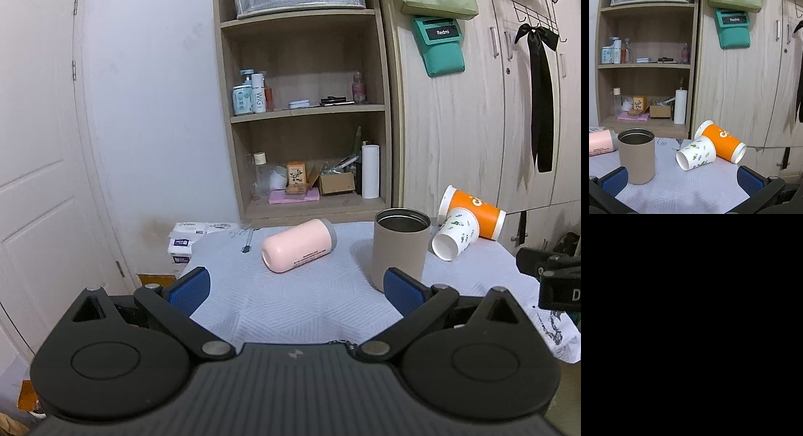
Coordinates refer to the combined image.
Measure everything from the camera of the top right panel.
Query: I need to know which is nearer the camera, the wardrobe at pixel (774, 74) or the pink cup at pixel (595, 143). Reply in plain English.
Result: The pink cup.
Query: Is the beige cup at pixel (636, 155) or the orange paper cup at pixel (721, 145) the nearer one? Reply in plain English.
Result: The beige cup is nearer the lens.
Query: I'd like the real length of the beige cup at pixel (636, 155), please. Reply in plain English.
Result: About 4.7 inches.
Query: Based on this photo, what's the distance between the white patterned paper cup at pixel (696, 152) and the pink cup at pixel (595, 143)? Reply in plain English.
Result: I'd say 10.0 inches.
